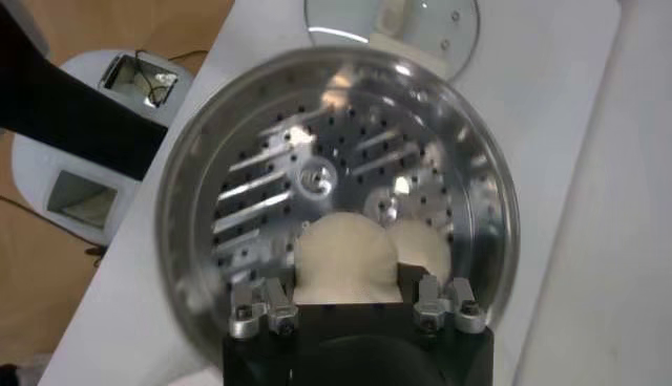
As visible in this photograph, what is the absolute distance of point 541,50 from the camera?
0.57m

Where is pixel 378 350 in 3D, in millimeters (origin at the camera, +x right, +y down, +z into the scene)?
(15, 58, 131)

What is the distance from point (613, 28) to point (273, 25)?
57.2cm

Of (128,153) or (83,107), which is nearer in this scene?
(83,107)

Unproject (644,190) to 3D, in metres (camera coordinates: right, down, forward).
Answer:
(0.487, -0.014, 0.545)

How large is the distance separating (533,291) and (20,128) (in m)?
1.01

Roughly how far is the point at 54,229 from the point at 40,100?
2.253 feet

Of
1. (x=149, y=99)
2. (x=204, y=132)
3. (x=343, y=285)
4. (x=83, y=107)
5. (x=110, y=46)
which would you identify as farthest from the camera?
(x=110, y=46)

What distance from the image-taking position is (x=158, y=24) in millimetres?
1313

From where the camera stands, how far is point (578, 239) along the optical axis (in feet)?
1.72

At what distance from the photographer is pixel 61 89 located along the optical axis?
2.416 ft

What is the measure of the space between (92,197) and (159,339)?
78.6 centimetres

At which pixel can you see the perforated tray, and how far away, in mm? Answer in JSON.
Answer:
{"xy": [263, 188], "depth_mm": 353}

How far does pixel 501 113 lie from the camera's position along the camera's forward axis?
21.40 inches

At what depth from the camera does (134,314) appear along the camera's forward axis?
0.46 meters

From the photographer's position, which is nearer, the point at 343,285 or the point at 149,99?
the point at 343,285

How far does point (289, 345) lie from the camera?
13.9cm

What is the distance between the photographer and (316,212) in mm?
352
